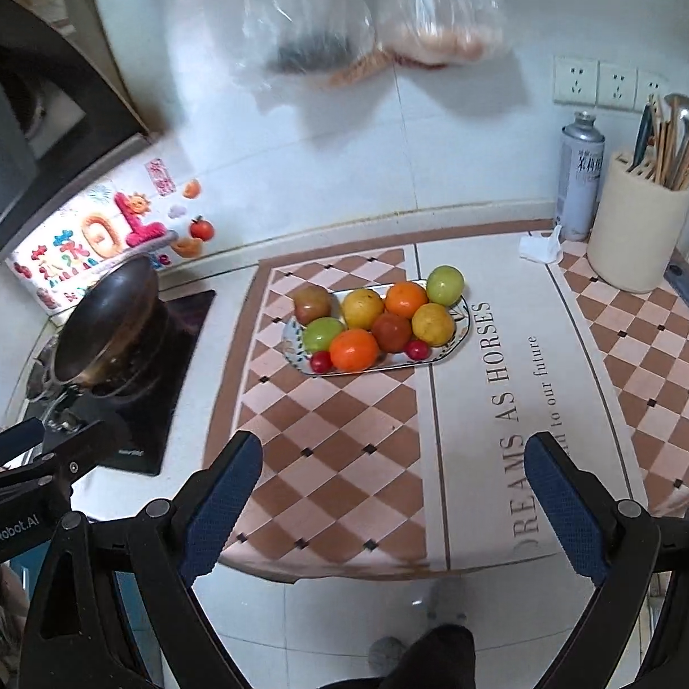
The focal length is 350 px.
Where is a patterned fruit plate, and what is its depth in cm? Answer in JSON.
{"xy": [292, 338], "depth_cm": 51.8}
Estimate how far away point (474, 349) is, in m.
0.478
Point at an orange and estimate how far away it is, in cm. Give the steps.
Location: (354, 348)
Edge pixels: (331, 358), (376, 343)
Span in the image = sqrt((376 - 331)^2 + (358 - 343)^2) = 47 px
Physical span: about 6.1 cm
Depth = focal length * physical span / span in the image = 350 * 6.1 / 47 = 45.4 cm
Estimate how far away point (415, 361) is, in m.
0.457
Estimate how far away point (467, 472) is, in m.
0.375
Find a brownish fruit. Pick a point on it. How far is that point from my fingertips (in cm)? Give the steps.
Where the fingertips would meet: at (394, 434), depth: about 12.9 cm
Brownish fruit: at (392, 330), depth: about 45.1 cm
Forward = object depth - fingertip depth = 45.1 - 12.9 = 32.2 cm
Right of the fingertips: about 0.0 cm
Down from the fingertips: about -4.6 cm
Total distance = sqrt(forward^2 + right^2 + down^2) = sqrt(32.2^2 + 0.0^2 + (-4.6)^2) = 32.5 cm
